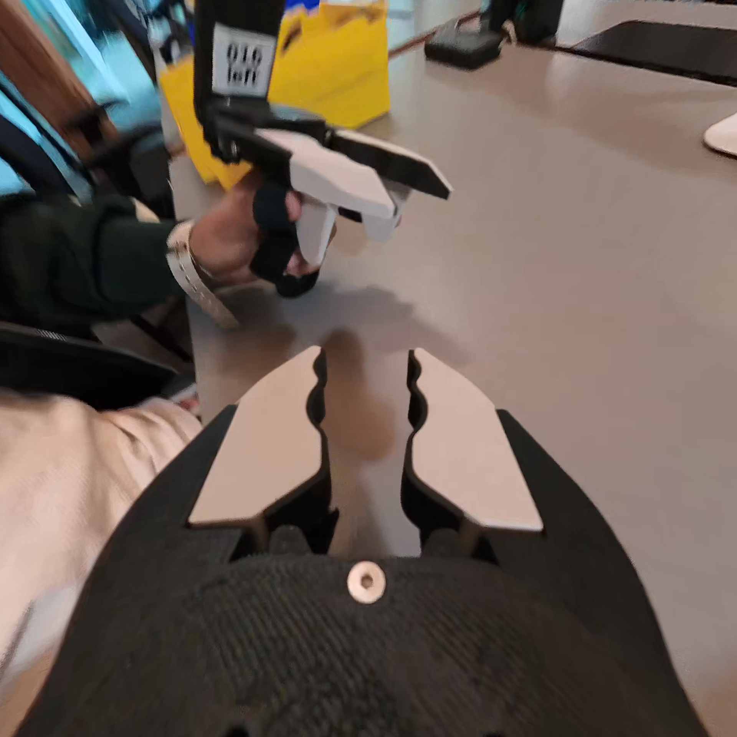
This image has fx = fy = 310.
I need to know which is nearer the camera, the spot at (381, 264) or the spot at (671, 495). The spot at (671, 495).
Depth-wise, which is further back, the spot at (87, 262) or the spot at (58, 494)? The spot at (87, 262).
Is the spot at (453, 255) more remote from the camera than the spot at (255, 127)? Yes.
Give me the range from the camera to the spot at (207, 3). Approximately 16.3 cm.
